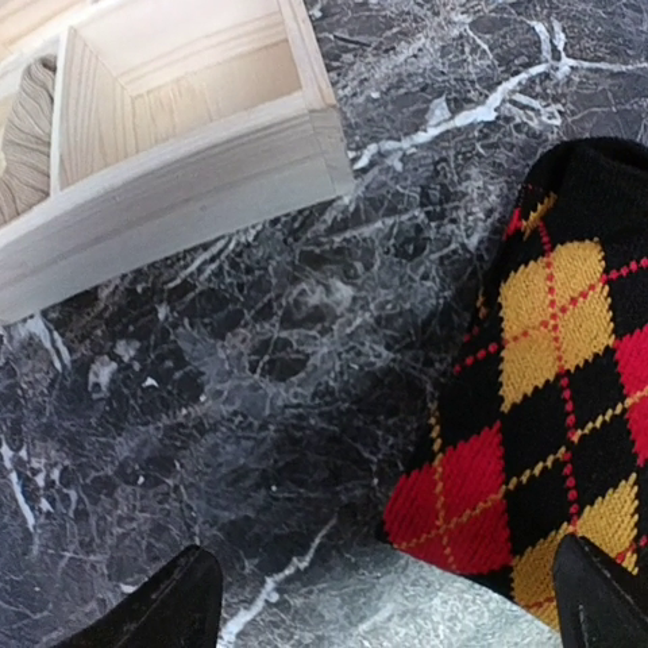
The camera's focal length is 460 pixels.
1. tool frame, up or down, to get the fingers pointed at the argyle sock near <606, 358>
Up
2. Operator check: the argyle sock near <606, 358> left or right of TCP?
Right
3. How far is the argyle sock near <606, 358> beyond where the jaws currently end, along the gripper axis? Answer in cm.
3.4 centimeters
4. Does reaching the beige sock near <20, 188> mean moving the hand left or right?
Left
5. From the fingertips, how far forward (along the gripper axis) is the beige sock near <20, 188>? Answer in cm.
7.2 centimeters
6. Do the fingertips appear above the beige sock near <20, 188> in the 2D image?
No
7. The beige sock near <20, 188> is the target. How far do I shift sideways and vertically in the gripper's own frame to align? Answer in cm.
Left by 13.0 centimeters / up by 8.0 centimeters
